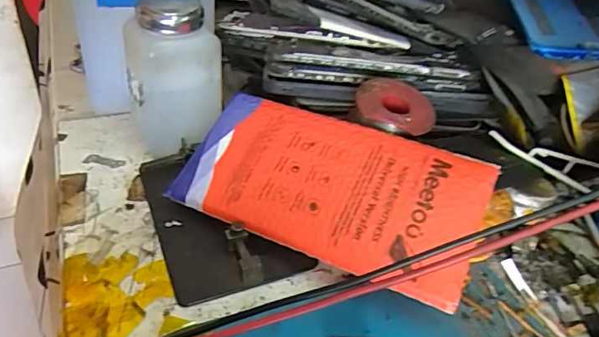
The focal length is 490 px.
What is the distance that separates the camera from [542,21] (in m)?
0.336

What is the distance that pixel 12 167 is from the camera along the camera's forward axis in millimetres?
1420

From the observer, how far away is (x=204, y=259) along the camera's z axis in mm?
276

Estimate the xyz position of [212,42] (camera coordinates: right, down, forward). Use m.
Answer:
(-0.056, -0.080, 0.312)

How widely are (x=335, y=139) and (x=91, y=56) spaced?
207mm

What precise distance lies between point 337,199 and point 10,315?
1.392 m

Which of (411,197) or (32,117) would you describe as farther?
(32,117)

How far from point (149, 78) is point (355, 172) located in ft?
0.459

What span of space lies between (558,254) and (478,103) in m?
0.111

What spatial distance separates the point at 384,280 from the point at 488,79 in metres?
0.188

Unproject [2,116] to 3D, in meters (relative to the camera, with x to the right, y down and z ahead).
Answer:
(-0.801, -0.140, 1.324)

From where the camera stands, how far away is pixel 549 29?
1.080 ft

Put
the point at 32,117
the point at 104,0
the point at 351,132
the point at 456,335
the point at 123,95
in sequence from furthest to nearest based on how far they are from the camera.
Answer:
the point at 32,117
the point at 123,95
the point at 104,0
the point at 351,132
the point at 456,335

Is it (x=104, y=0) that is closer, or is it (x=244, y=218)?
(x=244, y=218)

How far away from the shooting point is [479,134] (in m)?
0.357

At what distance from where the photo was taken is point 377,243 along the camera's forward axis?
10.00 inches

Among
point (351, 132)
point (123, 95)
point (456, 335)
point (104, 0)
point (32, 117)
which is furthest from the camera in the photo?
point (32, 117)

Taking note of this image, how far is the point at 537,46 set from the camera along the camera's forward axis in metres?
0.306

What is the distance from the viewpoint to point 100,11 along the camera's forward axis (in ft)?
1.056

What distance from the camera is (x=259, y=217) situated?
27.3 cm

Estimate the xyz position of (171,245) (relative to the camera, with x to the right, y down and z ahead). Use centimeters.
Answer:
(-7.4, 4.4, 28.5)

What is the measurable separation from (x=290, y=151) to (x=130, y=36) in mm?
125

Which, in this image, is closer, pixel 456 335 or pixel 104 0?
pixel 456 335
